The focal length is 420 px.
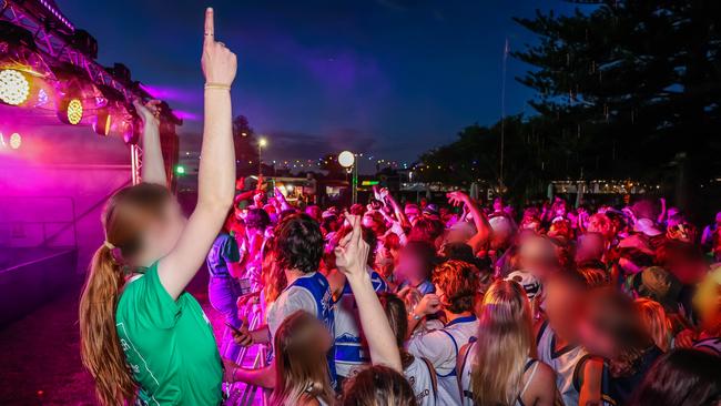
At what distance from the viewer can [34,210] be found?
38.5ft

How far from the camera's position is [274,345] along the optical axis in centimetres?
196

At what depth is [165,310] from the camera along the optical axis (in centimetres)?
136

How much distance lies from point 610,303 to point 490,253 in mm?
4485

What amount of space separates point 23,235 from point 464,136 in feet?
129

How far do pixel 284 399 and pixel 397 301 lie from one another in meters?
0.91

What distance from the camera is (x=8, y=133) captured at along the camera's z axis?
1011 centimetres

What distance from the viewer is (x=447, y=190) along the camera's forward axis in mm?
49750

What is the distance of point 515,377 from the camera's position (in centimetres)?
206

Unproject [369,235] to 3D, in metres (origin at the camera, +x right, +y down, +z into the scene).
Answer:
(0.10, 0.36, 4.59)

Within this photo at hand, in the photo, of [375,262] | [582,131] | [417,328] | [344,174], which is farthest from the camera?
[344,174]

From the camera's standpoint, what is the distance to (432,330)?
2586 millimetres

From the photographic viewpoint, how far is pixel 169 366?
4.81ft

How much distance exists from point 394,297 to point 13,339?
7.27m

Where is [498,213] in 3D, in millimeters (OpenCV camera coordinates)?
(2538, 194, 7676)

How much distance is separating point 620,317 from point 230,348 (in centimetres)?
515

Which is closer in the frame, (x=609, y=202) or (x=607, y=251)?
(x=607, y=251)

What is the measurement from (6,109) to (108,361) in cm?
1148

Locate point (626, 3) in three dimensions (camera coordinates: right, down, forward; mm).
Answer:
(9842, -7377, 15477)

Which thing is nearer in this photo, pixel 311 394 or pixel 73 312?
pixel 311 394

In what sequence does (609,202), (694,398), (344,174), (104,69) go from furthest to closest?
(344,174)
(609,202)
(104,69)
(694,398)

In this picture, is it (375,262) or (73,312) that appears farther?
(73,312)

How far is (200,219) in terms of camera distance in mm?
1325
